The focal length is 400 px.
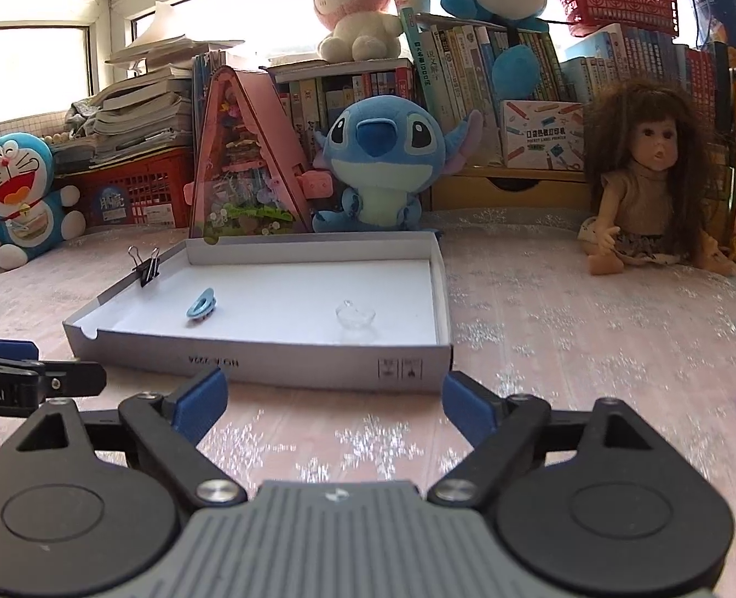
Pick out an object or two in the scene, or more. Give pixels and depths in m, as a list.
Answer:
- doll (656, 190): 0.388 m
- black binder clip (147, 265): 0.384 m
- shallow white cardboard box lid (289, 365): 0.249 m

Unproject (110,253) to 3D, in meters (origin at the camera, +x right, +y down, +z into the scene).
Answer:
(-0.398, -0.066, 0.539)

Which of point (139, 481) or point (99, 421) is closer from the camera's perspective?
point (139, 481)

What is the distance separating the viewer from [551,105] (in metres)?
0.478

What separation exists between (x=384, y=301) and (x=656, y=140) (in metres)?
0.369

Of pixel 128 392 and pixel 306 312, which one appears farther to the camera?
pixel 306 312

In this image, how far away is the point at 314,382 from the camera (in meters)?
0.252

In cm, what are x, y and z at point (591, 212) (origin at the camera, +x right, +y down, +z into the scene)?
(31.6, -11.6, 50.4)

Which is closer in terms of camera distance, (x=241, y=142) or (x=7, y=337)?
(x=7, y=337)

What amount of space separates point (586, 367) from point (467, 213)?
0.325m

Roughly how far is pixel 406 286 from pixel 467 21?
439 mm

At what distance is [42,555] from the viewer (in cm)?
3.3

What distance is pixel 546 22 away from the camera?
0.513 m

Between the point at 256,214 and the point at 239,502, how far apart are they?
1.624ft

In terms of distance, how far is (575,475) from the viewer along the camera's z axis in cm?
5.9

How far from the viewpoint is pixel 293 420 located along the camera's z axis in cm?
23.2

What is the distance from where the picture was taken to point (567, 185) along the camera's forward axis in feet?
1.661

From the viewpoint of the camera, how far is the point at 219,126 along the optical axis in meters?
0.465
